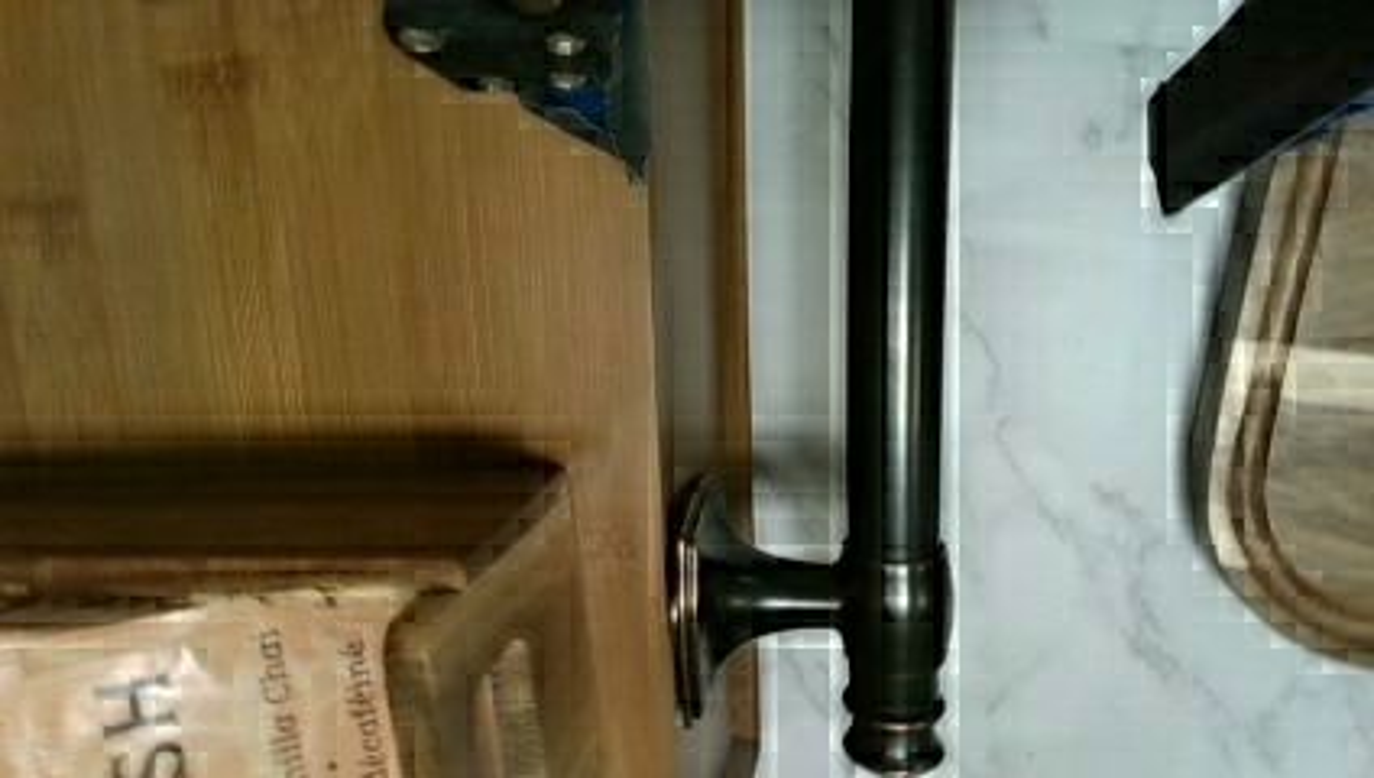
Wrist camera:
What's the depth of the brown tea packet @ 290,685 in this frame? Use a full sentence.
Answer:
Seen from the camera, the brown tea packet @ 290,685 lies at a depth of 160 mm.
